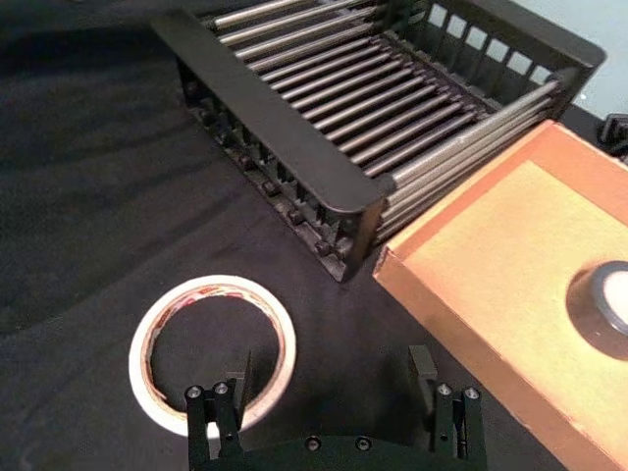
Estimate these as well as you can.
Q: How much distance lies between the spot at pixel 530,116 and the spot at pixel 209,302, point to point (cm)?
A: Approx. 26.6 centimeters
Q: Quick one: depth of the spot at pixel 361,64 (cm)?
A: Approx. 38.4 centimeters
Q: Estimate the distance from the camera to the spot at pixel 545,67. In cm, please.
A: Approx. 29.7 centimeters
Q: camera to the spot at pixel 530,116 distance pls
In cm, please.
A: Approx. 28.5 centimeters
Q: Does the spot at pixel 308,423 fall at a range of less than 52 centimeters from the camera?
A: Yes
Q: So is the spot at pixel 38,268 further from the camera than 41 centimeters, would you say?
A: No
